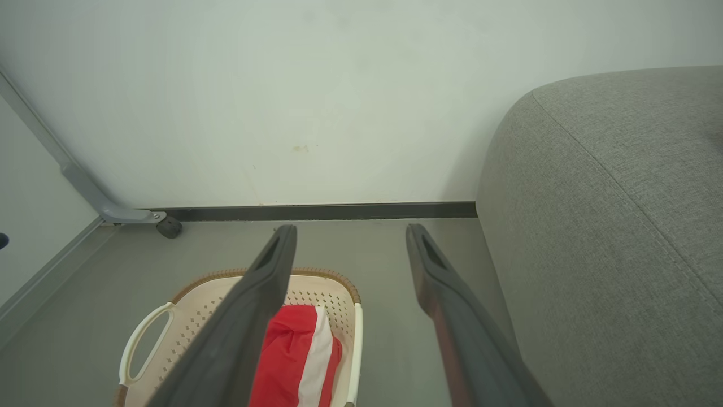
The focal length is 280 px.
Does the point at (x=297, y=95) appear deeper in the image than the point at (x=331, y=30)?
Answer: Yep
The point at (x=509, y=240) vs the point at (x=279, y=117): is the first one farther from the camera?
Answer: Nope
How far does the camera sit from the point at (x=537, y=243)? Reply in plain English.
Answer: Estimated at 28.5 centimeters.
